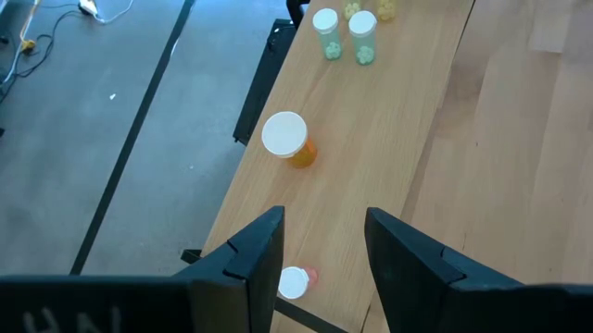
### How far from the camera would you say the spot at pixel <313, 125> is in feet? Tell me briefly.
I'd say 1.2ft.

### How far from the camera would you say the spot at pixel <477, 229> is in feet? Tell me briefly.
I'd say 1.4ft.

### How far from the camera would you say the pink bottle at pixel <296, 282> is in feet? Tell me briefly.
I'd say 0.9ft.

